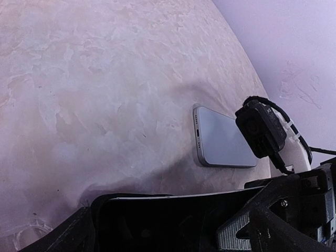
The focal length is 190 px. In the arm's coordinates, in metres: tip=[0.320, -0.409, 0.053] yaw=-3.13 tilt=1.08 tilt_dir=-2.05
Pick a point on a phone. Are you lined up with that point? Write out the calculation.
Phone: pixel (173, 225)
Spot straight below the gripper: (148, 216)
Offset right in the picture: about 0.017 m
Offset up in the picture: about -0.007 m
Picture right, in the arm's axes = (cos(yaw), sin(yaw)) = (cos(-3.13), sin(-3.13)) = (-1.000, -0.012)
Picture up, in the arm's axes = (-sin(yaw), cos(yaw)) = (0.012, -1.000)
Move = offset right * picture right + offset up * picture up = 0.017 * (-1.000, -0.012) + (-0.007) * (0.012, -1.000) = (-0.017, 0.007) m
New position = tip + move = (0.320, -0.409) + (-0.017, 0.007) = (0.303, -0.402) m
Distance to move = sqrt((-0.017)^2 + 0.007^2) = 0.018 m
Lined up (within 0.02 m)? 0.018 < 0.02, so yes
